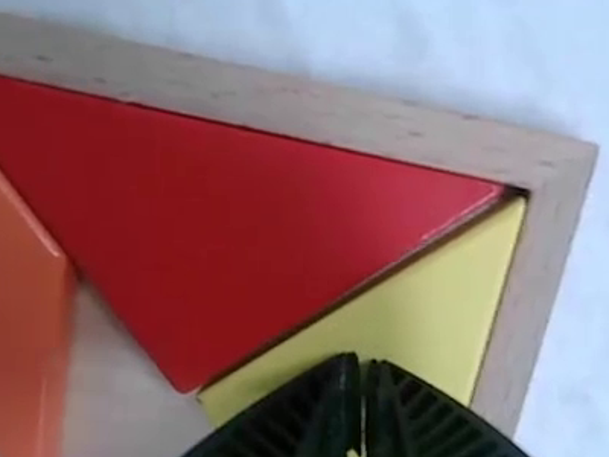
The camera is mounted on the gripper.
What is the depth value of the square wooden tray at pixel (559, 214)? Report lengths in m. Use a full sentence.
The square wooden tray at pixel (559, 214) appears at a camera distance of 0.110 meters.
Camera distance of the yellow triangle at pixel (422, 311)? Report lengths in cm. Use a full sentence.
The range from the camera to the yellow triangle at pixel (422, 311) is 11.5 centimeters.
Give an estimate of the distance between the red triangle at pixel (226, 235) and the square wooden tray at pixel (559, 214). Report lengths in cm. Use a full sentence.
Taking depth into account, the red triangle at pixel (226, 235) and the square wooden tray at pixel (559, 214) are 5.5 centimeters apart.
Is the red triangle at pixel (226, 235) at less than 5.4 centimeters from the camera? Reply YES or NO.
NO
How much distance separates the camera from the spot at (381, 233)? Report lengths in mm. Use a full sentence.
Looking through the camera, the spot at (381, 233) is about 113 millimeters away.
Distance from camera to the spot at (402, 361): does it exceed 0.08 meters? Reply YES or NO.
YES
